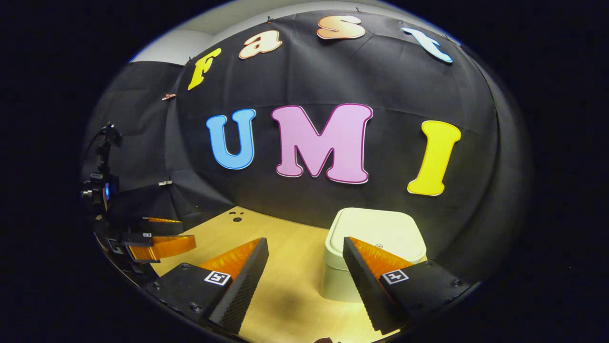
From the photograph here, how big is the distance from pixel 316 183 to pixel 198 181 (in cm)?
73.5

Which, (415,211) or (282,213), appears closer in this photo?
(415,211)

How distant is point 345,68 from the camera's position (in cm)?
36.4

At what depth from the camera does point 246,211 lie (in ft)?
2.832

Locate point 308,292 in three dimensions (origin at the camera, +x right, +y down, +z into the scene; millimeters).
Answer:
(10, 385, 330)

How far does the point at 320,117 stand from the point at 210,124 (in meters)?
0.531

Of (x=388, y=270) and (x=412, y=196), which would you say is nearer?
(x=388, y=270)

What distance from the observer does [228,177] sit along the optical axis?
0.714m

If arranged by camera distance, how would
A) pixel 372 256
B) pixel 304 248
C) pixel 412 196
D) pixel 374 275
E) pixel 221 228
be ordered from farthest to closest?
pixel 221 228
pixel 304 248
pixel 412 196
pixel 372 256
pixel 374 275

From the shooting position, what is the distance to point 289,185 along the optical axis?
62.0 cm

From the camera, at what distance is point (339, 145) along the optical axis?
472 mm

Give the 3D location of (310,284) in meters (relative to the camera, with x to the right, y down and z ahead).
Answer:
(0.018, 0.375, 0.368)

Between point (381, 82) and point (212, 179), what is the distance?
936 mm

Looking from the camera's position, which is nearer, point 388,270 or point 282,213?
point 388,270

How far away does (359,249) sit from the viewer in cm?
11.6

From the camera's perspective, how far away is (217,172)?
717 millimetres

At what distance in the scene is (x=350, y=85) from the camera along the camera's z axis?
1.260ft

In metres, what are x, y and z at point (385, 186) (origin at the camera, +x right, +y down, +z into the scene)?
(0.277, 0.037, 0.477)

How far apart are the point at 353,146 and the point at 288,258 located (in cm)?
50.0

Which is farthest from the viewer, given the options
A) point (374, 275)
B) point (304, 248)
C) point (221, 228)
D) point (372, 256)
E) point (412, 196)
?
point (221, 228)

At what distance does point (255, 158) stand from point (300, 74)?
0.417 metres

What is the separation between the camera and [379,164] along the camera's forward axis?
45.2 cm

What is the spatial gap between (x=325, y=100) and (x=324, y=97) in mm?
11
